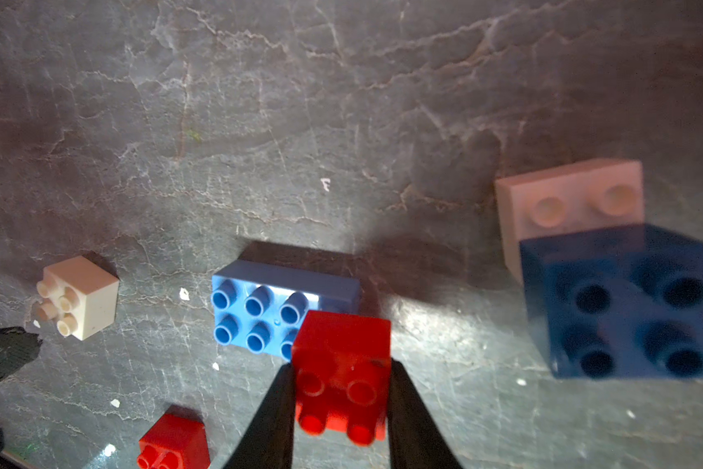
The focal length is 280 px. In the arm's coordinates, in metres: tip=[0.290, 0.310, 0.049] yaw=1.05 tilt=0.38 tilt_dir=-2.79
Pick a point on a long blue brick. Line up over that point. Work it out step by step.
Long blue brick: at (260, 307)
Going straight down, the gripper lands at: (335, 382)
Gap right in the picture ~ -0.037 m
Gap up in the picture ~ 0.014 m
Picture right, in the arm's axes = (cos(yaw), sin(yaw)) = (cos(1.05), sin(1.05)) = (0.498, 0.867)
Picture up, in the arm's axes = (-sin(yaw), cos(yaw)) = (-0.867, 0.498)
Move = gap right * picture right + gap up * picture up = -0.037 * (0.498, 0.867) + 0.014 * (-0.867, 0.498) = (-0.031, -0.025) m
New position = tip + move = (0.290, 0.310) + (-0.031, -0.025) = (0.259, 0.285) m
Distance to move = sqrt((-0.031)**2 + (-0.025)**2) = 0.040 m
Already lined up (within 0.02 m)? 0.040 >= 0.02, so no
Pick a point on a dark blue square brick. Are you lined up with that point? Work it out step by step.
Dark blue square brick: at (616, 298)
Going straight down, the gripper lands at: (335, 382)
Gap right in the picture ~ 0.069 m
Gap up in the picture ~ 0.040 m
Picture right, in the arm's axes = (cos(yaw), sin(yaw)) = (cos(1.05), sin(1.05)) = (0.498, 0.867)
Picture up, in the arm's axes = (-sin(yaw), cos(yaw)) = (-0.867, 0.498)
Move = gap right * picture right + gap up * picture up = 0.069 * (0.498, 0.867) + 0.040 * (-0.867, 0.498) = (0.000, 0.080) m
New position = tip + move = (0.290, 0.310) + (0.000, 0.080) = (0.290, 0.390) m
Distance to move = sqrt(0.000**2 + 0.080**2) = 0.080 m
Lined up (within 0.02 m)? 0.080 >= 0.02, so no
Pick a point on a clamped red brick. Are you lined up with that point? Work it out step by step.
Clamped red brick: at (342, 345)
Going straight down, the gripper lands at: (335, 382)
Gap right in the picture ~ 0.002 m
Gap up in the picture ~ 0.015 m
Picture right, in the arm's axes = (cos(yaw), sin(yaw)) = (cos(1.05), sin(1.05)) = (0.498, 0.867)
Picture up, in the arm's axes = (-sin(yaw), cos(yaw)) = (-0.867, 0.498)
Move = gap right * picture right + gap up * picture up = 0.002 * (0.498, 0.867) + 0.015 * (-0.867, 0.498) = (-0.012, 0.009) m
New position = tip + move = (0.290, 0.310) + (-0.012, 0.009) = (0.278, 0.319) m
Distance to move = sqrt((-0.012)**2 + 0.009**2) = 0.015 m
Lined up (within 0.02 m)? 0.015 < 0.02, so yes
